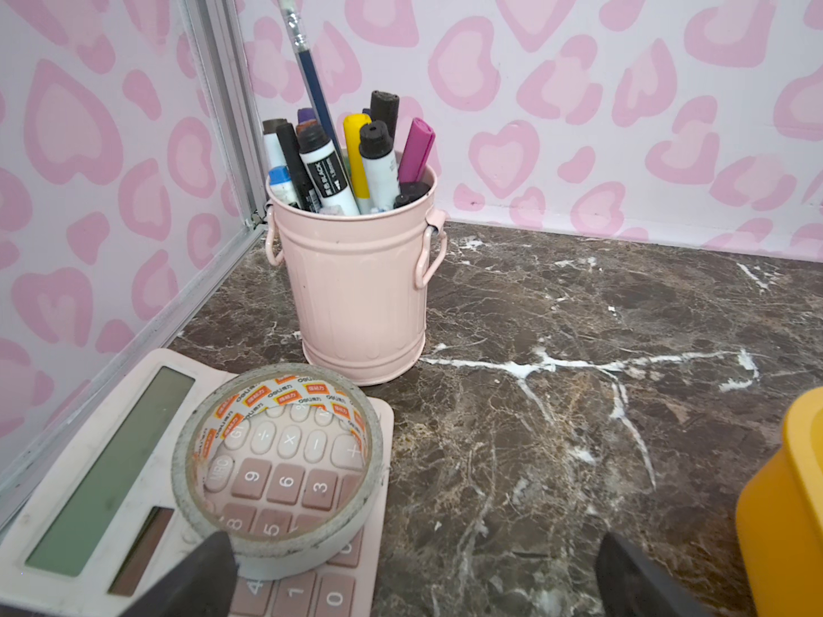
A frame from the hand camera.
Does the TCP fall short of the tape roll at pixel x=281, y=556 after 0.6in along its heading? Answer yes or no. yes
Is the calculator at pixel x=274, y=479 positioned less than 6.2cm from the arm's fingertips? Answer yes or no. no
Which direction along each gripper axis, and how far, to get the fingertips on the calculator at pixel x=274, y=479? left: 69mm, down: 55mm, forward: 74mm
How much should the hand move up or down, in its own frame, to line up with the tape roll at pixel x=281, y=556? down: 46mm
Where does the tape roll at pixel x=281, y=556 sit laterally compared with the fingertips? left: 50mm
